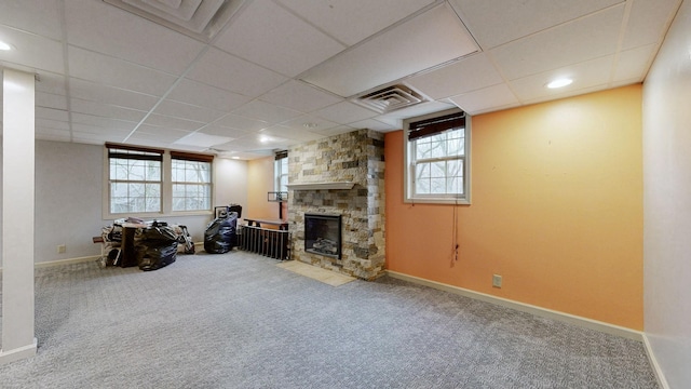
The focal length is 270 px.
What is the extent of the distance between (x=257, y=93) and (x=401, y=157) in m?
2.30

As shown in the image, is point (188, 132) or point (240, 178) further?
point (240, 178)

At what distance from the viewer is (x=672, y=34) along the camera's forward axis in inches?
63.8

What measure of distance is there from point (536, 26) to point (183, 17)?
2.16 metres

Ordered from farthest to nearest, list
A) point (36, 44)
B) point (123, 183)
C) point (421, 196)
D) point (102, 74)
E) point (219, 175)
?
point (219, 175) → point (123, 183) → point (421, 196) → point (102, 74) → point (36, 44)

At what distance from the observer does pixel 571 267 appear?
274cm

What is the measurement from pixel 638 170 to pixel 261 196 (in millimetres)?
6749

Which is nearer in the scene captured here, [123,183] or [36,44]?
[36,44]

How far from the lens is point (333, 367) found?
203 centimetres

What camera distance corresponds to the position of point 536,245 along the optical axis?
9.66ft

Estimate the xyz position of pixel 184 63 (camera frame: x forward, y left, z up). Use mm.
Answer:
(2148, 1297, 1054)

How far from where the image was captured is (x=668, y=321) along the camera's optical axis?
1786 millimetres

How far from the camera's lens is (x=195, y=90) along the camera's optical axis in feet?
8.78

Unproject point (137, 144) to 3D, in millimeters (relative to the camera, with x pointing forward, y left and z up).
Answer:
(5543, 4309, 1041)

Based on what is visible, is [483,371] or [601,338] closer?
[483,371]

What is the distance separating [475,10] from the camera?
1.52 meters

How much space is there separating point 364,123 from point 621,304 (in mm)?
3348

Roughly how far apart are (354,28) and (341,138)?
279cm

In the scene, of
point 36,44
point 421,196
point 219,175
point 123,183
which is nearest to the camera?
point 36,44

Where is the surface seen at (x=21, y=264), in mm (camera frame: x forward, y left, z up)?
(2184, 2650, -569)

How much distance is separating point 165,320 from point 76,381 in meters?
0.91

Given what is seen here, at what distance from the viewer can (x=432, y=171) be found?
3.85m

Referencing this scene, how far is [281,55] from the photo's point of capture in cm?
200
